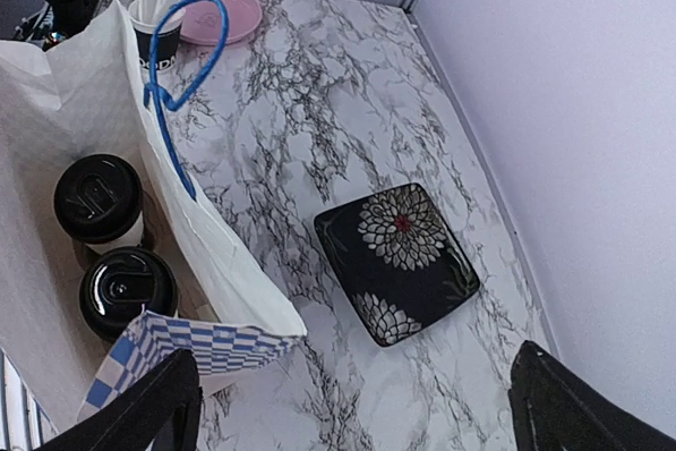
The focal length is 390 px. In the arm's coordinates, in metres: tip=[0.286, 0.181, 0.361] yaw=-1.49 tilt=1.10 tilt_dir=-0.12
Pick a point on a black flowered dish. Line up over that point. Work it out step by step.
Black flowered dish: at (403, 270)
Spot straight below the gripper: (238, 399)
Offset right in the picture ~ 0.204 m
Offset up in the picture ~ 0.179 m
Picture right, in the arm's axes = (cos(yaw), sin(yaw)) = (cos(-1.49), sin(-1.49)) = (0.081, -0.997)
Picture up, in the arm's axes = (-sin(yaw), cos(yaw)) = (0.997, 0.081)
Move = offset right * picture right + offset up * picture up = 0.204 * (0.081, -0.997) + 0.179 * (0.997, 0.081) = (0.195, -0.189) m
Target = tip + move = (0.286, 0.181) + (0.195, -0.189) = (0.481, -0.008) m
Distance to move = sqrt(0.195**2 + (-0.189)**2) = 0.272 m
Lined up already (within 0.02 m)? 0.272 >= 0.02, so no
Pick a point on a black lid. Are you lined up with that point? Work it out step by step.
Black lid: at (99, 195)
Spot straight below the gripper: (238, 399)
Offset right in the picture ~ -0.157 m
Offset up in the picture ~ 0.146 m
Picture right, in the arm's axes = (cos(yaw), sin(yaw)) = (cos(-1.49), sin(-1.49)) = (0.081, -0.997)
Picture up, in the arm's axes = (-sin(yaw), cos(yaw)) = (0.997, 0.081)
Move = offset right * picture right + offset up * picture up = -0.157 * (0.081, -0.997) + 0.146 * (0.997, 0.081) = (0.133, 0.168) m
Target = tip + move = (0.286, 0.181) + (0.133, 0.168) = (0.419, 0.349) m
Distance to move = sqrt(0.133**2 + 0.168**2) = 0.214 m
Lined up (within 0.02 m)? 0.214 >= 0.02, so no
